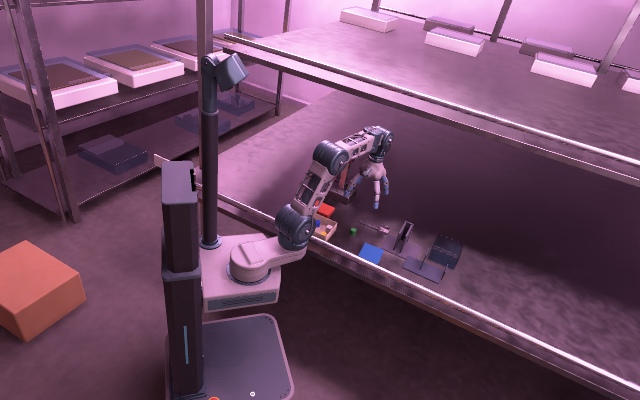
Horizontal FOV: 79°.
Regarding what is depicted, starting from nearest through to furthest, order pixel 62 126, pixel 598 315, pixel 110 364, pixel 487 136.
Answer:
pixel 487 136 < pixel 598 315 < pixel 110 364 < pixel 62 126

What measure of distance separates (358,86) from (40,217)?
2274 mm

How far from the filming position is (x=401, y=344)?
219.9cm

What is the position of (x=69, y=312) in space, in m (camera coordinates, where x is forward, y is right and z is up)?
(2.029, -1.302, -0.585)

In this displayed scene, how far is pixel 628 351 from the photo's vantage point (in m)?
1.466

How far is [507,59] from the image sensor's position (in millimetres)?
2702

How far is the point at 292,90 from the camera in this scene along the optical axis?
15.937 feet

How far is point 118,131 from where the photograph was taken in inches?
143.77

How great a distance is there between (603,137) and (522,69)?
1041mm

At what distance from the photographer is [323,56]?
2.007 meters

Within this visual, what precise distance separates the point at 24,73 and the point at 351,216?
5.880ft

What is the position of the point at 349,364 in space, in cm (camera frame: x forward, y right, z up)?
(204.5, 15.5, -86.2)

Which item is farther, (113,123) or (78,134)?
(113,123)

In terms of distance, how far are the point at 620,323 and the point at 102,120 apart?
4.135 m

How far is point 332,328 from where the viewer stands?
7.264ft

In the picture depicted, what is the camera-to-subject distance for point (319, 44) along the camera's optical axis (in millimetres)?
2204

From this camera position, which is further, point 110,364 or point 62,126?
point 62,126

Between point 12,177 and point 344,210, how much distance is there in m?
2.353

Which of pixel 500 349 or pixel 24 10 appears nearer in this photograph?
pixel 24 10

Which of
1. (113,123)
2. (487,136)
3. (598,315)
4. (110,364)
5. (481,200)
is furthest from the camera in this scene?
(113,123)

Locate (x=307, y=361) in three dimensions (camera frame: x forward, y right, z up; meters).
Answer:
(2.021, -0.065, -0.836)

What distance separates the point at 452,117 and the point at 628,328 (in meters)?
1.103

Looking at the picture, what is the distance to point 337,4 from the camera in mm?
4139
